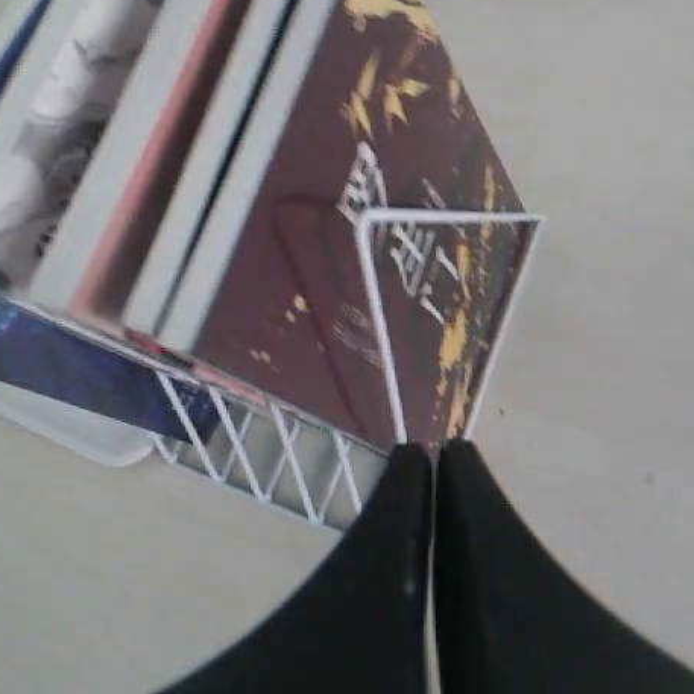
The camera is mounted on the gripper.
Lining up with the maroon cover at x=365, y=163 — what's the left/right and up/down move for the gripper (meters)?
left 0.021 / up 0.028
How far in front of the end effector tip, along its axis, is the blue book at x=44, y=357 (meters)?
0.153
Question for the scene: gripper goes 0.07 metres ahead in its facing direction — is the maroon cover at x=365, y=163 still beyond it?
Yes
gripper to the blue book at x=44, y=357: go left or go right?
left
